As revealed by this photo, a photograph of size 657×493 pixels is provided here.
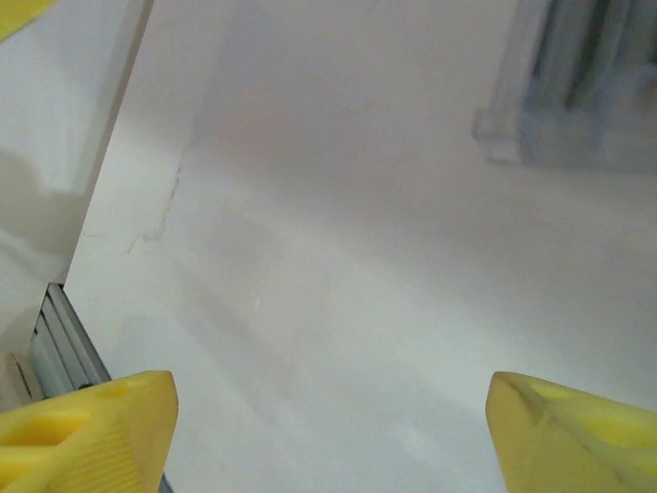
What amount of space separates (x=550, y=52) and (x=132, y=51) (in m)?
0.52

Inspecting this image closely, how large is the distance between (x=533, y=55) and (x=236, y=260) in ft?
0.72

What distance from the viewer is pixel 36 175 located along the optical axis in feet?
1.66

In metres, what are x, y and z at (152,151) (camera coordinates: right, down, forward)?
(-0.181, -0.099, 0.417)

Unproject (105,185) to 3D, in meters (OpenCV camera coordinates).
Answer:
(-0.272, -0.075, 0.492)

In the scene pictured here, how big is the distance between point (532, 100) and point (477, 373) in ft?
0.40

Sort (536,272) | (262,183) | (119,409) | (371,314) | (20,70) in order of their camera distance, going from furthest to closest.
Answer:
1. (20,70)
2. (262,183)
3. (371,314)
4. (536,272)
5. (119,409)

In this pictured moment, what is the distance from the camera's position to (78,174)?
0.54m

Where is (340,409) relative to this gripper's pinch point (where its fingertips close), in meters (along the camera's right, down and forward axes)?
(0.006, 0.054, 0.123)

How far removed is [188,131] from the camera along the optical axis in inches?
14.72

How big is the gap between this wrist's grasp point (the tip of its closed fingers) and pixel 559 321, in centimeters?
10.9

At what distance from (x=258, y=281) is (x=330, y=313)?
68 millimetres

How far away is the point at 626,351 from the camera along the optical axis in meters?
0.14

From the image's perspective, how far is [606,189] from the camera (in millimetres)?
152

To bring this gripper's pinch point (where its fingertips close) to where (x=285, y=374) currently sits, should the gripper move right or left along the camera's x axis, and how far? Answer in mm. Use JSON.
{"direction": "left", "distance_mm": 26}

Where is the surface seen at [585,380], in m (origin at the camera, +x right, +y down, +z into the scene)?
(0.096, 0.049, 0.147)

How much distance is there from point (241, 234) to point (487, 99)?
0.607ft

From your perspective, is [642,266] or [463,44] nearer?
[642,266]

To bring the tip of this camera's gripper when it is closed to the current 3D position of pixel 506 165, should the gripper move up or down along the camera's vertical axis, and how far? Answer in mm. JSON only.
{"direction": "up", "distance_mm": 70}

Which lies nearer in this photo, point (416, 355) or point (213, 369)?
point (416, 355)

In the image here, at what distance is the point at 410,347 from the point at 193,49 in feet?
1.17

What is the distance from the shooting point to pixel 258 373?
263 millimetres

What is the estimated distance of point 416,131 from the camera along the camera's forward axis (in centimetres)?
21.2

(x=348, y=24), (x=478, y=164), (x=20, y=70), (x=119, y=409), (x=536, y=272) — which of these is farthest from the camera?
(x=20, y=70)

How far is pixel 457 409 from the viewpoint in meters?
0.18

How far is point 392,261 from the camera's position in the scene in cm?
20.9
